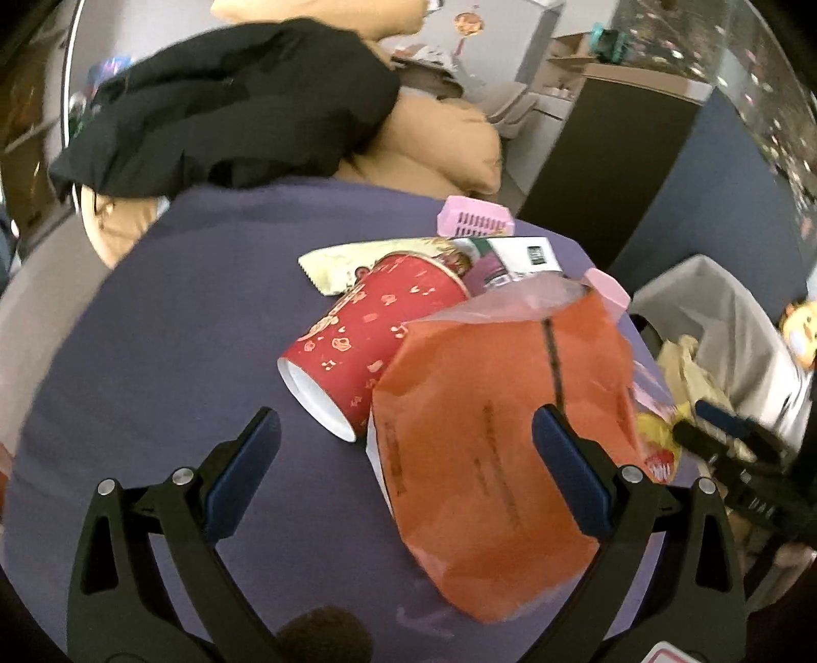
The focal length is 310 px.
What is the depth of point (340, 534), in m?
0.114
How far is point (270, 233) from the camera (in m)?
0.249
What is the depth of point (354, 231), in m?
0.279
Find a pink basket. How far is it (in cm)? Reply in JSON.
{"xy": [463, 217], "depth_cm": 29.8}
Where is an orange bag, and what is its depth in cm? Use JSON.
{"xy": [483, 516], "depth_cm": 10.3}
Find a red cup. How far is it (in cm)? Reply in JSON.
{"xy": [333, 366], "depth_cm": 11.7}
